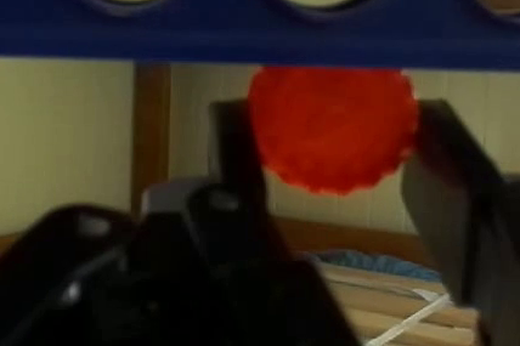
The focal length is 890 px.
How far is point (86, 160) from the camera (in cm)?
211.0
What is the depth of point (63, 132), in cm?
204.7
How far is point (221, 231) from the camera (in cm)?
11.8
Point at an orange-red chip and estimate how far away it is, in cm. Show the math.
Pixel: (334, 114)
Edges: (253, 129), (415, 133)
Span in the image = √((415 − 253)² + (133 − 129)²) = 162 px
Actual span ≈ 2.9 cm
Depth = focal length × actual span / span in the image = 890 × 2.9 / 162 = 15.9 cm
